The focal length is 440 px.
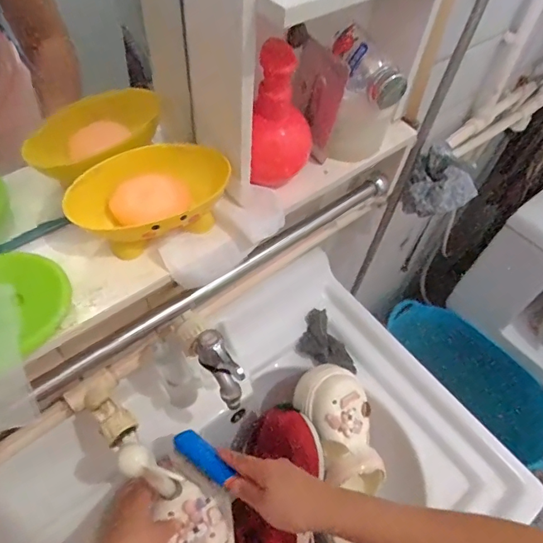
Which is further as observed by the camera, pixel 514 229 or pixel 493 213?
pixel 493 213

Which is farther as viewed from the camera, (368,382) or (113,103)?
(368,382)

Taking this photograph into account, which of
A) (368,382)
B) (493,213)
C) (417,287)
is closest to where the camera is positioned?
(368,382)

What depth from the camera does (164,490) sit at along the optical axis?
18.20 inches

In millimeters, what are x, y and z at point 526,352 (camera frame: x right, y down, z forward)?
(679, 216, 1173)

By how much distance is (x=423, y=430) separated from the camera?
0.637m

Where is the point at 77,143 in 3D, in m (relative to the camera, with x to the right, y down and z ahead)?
(-0.177, -0.117, 0.402)

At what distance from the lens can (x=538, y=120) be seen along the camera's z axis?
0.946m

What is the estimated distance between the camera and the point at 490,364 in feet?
4.155

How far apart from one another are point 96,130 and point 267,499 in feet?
1.288

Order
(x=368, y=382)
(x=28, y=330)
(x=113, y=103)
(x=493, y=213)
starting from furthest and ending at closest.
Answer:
(x=493, y=213) > (x=368, y=382) > (x=113, y=103) > (x=28, y=330)

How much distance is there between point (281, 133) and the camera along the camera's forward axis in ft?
1.239

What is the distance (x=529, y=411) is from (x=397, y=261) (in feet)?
1.834

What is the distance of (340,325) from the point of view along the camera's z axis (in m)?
0.715

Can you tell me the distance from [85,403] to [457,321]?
1080 millimetres

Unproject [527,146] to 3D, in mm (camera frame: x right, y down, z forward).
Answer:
(579, -283, 998)

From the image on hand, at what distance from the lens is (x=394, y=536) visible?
390 millimetres

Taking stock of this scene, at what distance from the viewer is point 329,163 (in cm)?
43.5

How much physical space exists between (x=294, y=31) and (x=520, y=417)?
1.294m

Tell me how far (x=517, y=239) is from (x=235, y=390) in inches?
33.90

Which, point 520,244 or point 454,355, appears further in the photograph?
point 454,355

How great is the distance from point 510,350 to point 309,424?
0.858 metres

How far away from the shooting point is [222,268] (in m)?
0.372
